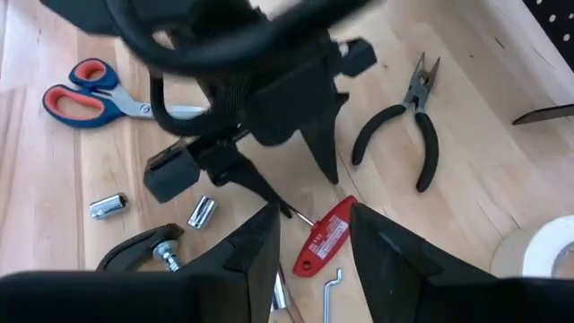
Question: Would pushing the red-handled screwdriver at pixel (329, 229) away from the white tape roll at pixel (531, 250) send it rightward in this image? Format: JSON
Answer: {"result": "no"}

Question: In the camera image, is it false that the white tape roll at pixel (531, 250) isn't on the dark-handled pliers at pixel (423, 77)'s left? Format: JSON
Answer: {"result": "no"}

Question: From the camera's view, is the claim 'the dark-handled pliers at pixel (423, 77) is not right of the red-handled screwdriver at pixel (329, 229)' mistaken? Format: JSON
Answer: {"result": "yes"}

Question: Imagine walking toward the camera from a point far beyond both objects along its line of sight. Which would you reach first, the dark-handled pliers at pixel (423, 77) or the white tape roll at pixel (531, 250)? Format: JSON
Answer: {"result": "the dark-handled pliers"}

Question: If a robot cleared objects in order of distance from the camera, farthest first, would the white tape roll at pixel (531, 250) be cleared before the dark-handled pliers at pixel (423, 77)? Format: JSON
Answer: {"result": "no"}

